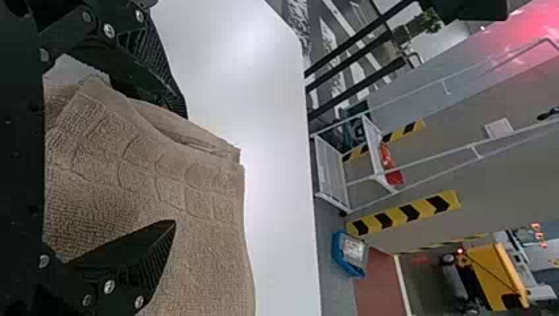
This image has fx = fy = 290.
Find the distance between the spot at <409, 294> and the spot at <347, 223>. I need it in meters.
1.20

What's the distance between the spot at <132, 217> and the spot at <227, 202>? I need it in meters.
0.09

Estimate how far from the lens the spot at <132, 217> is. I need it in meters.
0.22

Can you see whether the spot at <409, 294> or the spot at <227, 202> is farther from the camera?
spot at <409, 294>

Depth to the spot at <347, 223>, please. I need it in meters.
2.19

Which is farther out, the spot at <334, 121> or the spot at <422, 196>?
spot at <334, 121>

